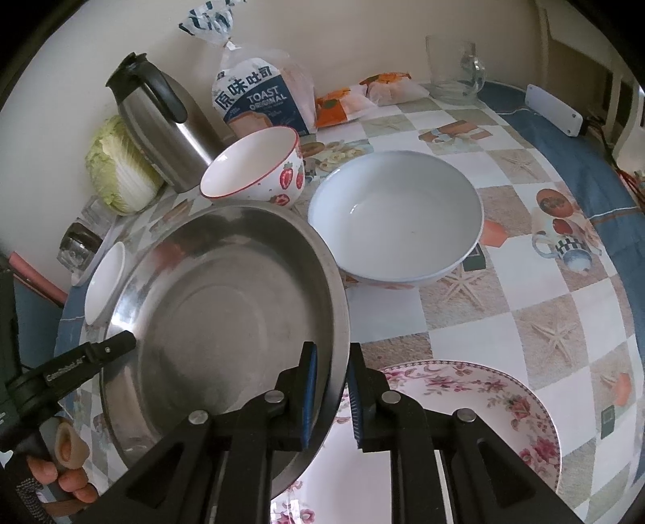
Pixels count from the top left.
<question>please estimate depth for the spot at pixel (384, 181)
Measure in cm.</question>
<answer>Approximately 18.1 centimeters</answer>
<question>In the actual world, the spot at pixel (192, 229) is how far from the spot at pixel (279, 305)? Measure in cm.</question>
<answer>Approximately 11.6 centimeters</answer>
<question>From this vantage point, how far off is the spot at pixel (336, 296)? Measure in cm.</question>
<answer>Approximately 12.4 centimeters</answer>
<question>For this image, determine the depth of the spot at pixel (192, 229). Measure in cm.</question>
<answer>Approximately 20.0 centimeters</answer>
